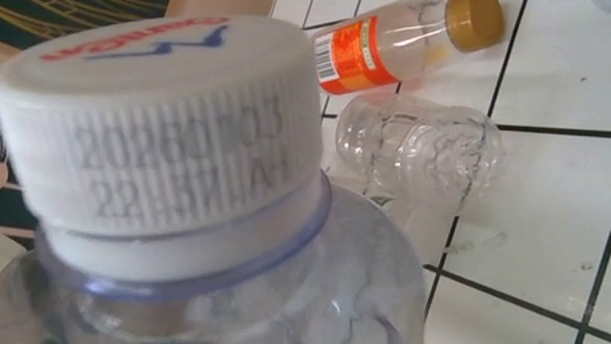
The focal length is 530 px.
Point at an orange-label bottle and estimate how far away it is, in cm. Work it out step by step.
Pixel: (348, 66)
Edge pixels: (341, 28), (361, 89)
Size in pixels = √((361 - 341)² + (89 - 28)²) = 64 px
Real size ≈ 4.9 cm
Distance = focal length × real size / size in pixels = 530 × 4.9 / 64 = 40.6 cm
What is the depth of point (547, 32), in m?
0.324
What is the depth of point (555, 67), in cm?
31.3
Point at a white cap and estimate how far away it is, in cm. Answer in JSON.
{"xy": [130, 143], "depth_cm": 5.9}
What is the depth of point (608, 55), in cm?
28.7
